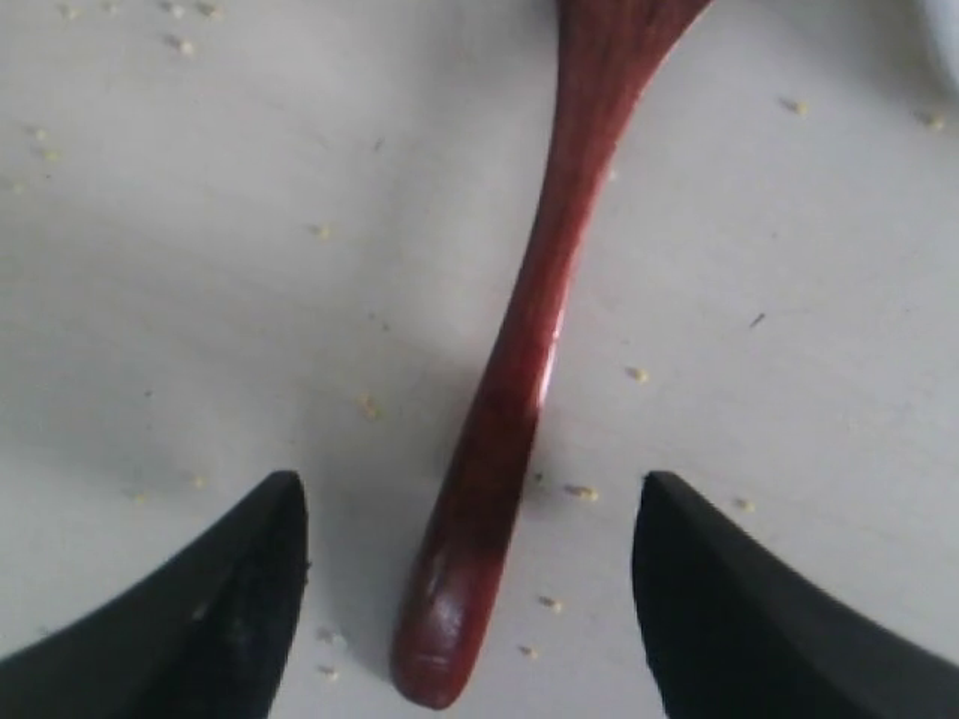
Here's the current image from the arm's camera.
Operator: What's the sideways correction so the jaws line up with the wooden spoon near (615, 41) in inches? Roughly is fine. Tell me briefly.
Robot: 1 in to the right.
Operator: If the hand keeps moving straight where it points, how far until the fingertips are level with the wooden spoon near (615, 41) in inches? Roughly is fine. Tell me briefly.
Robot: Estimated 1 in.
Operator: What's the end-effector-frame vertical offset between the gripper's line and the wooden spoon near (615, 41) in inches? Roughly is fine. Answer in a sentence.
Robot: You need 3 in up.
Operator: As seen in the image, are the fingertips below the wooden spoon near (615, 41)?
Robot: Yes.
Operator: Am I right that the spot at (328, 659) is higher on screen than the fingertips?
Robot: No.
